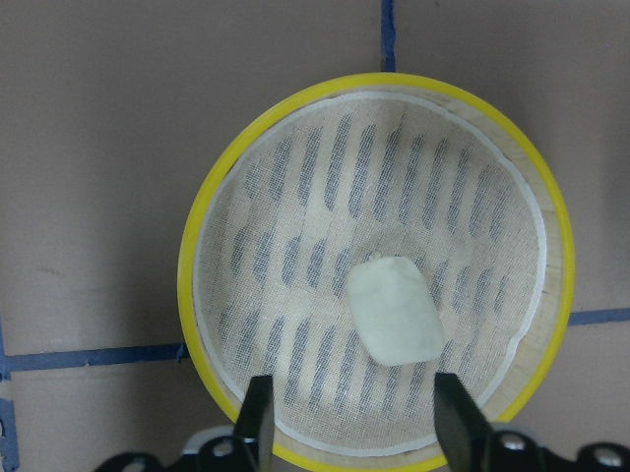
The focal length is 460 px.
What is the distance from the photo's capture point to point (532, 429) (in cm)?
33.7

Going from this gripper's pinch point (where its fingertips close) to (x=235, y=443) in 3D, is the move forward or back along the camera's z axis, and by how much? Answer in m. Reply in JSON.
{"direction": "back", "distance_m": 0.048}

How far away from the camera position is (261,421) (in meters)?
0.127

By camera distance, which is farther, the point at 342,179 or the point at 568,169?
the point at 568,169

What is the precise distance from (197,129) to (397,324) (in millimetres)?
164

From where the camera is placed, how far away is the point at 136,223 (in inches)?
10.82

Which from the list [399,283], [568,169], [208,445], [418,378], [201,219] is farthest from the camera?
[568,169]

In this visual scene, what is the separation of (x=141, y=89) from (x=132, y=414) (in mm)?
199

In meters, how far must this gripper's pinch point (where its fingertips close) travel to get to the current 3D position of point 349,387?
0.119

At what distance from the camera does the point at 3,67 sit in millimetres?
253

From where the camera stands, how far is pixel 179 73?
0.270 m

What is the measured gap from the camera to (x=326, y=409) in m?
0.269

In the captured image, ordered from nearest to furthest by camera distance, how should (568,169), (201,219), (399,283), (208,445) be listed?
1. (208,445)
2. (201,219)
3. (399,283)
4. (568,169)

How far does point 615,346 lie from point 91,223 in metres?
0.377

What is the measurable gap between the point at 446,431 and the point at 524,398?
0.145 metres

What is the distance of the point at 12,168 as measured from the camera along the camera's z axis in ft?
0.853

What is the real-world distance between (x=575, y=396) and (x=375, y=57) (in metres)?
0.286

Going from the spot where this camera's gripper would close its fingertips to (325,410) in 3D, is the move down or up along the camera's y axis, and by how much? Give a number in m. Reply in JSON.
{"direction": "down", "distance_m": 0.044}

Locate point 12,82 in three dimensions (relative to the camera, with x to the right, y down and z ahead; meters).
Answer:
(-0.171, -0.088, 0.255)

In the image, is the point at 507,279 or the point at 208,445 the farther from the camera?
the point at 507,279

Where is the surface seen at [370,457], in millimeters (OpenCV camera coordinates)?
(30, 124, 257)

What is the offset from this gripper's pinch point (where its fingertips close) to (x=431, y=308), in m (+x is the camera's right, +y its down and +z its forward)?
(0.053, -0.017, 0.101)

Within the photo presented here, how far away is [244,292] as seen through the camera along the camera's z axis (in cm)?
26.7

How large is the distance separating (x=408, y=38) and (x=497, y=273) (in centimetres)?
15.9

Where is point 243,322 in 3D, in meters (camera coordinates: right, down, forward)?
(-0.043, 0.049, 0.267)

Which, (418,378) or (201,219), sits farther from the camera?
(418,378)

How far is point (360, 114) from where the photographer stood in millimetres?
257
